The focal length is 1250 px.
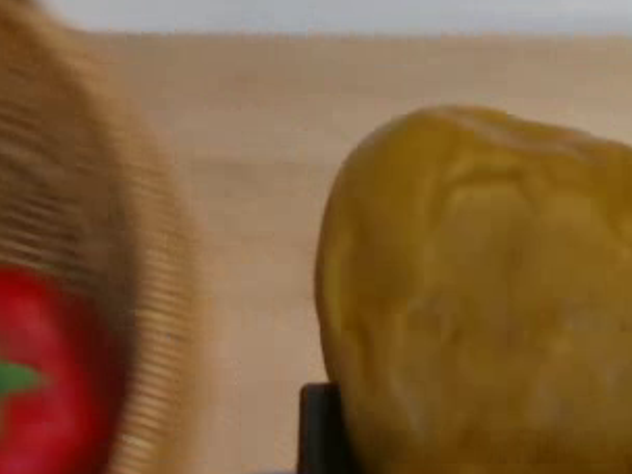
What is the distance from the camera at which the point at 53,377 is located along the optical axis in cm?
35.6

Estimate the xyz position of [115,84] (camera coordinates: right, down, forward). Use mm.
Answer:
(-57, -44, 355)

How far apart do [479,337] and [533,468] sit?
0.054 ft

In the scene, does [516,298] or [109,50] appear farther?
[109,50]

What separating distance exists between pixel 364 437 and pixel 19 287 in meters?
0.230

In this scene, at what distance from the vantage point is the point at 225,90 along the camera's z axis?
430 millimetres

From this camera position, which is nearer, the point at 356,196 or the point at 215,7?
the point at 356,196

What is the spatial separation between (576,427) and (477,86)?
0.263 metres

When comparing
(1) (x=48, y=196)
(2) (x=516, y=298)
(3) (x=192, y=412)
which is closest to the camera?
(2) (x=516, y=298)

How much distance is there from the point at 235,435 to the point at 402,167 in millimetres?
253

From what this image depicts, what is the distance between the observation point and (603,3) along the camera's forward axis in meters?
0.408

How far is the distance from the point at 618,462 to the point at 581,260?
24 mm

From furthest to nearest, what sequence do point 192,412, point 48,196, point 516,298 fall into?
point 48,196 > point 192,412 > point 516,298

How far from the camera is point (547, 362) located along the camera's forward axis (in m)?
0.150

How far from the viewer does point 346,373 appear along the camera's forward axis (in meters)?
0.158

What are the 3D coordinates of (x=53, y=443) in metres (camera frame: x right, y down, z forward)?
(-0.075, 0.059, 0.355)

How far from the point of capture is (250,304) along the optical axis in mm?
409

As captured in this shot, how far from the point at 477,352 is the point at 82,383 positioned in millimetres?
227

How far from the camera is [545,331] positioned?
15.1cm

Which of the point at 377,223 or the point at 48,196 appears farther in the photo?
the point at 48,196

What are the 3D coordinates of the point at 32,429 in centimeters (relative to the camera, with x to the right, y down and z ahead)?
(-8.0, 5.4, 35.4)

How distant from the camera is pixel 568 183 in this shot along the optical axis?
158mm

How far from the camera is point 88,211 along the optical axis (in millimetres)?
412
